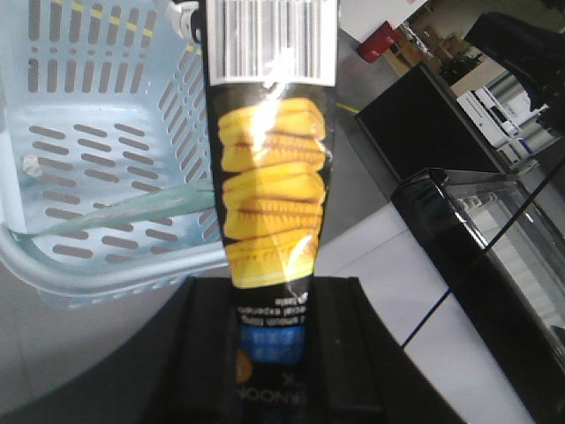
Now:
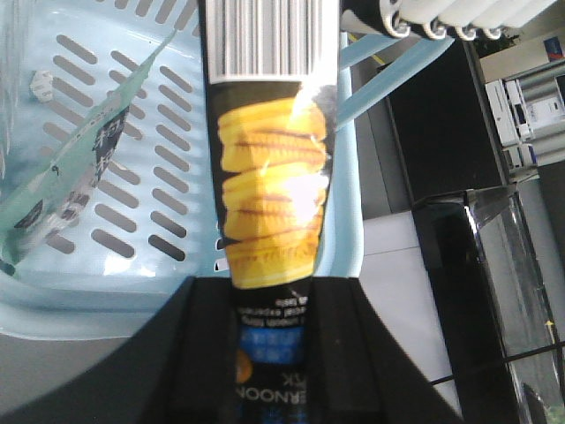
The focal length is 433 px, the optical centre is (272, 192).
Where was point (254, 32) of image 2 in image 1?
moved
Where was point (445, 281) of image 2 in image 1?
[440, 250]
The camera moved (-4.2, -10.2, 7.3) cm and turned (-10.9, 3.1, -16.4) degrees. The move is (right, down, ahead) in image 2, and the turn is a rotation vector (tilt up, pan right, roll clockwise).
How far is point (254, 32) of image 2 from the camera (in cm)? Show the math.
In image 1: it moved, so can't triangulate
Depth ≈ 8.2 cm
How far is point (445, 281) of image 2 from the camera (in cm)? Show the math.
In image 1: (440, 250)
Lens distortion: small
Corrected for the turn = (440, 250) rotated by (10.9, -3.1, 16.4) degrees = (401, 208)
Disparity in y = 208 − 281 = -73 px
Pixels from centre = 208 − 192 = 16 px
Depth = (focal length × move down − pixels from centre × move ahead) / disparity = (433 × (-10.2) − 16 × 7.3) / (-73) = (-4416.6 − 116.8) / (-73) = -4533.4 / (-73) = 62.1 cm
